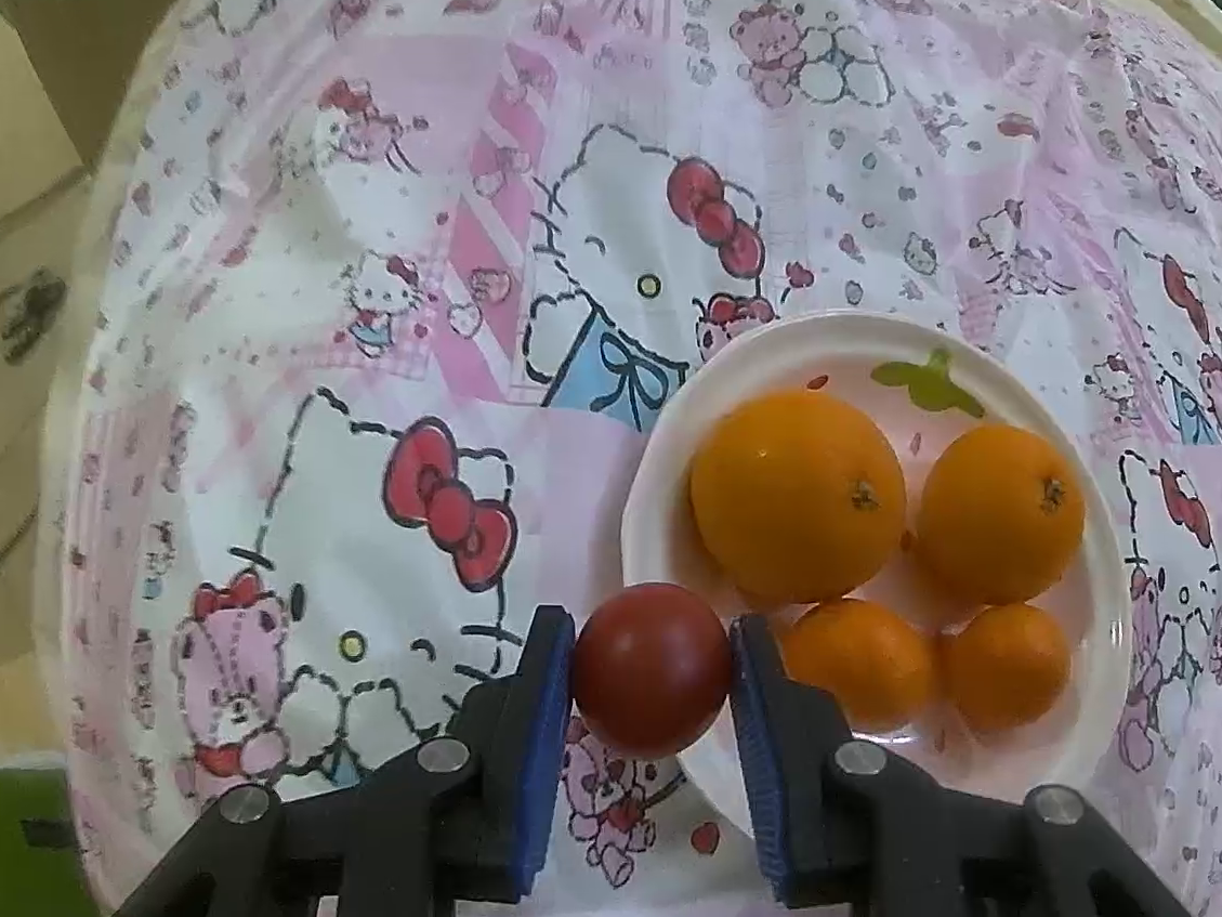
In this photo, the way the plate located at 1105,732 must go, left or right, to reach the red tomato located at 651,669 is left.
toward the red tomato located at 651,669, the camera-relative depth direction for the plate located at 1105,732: closer
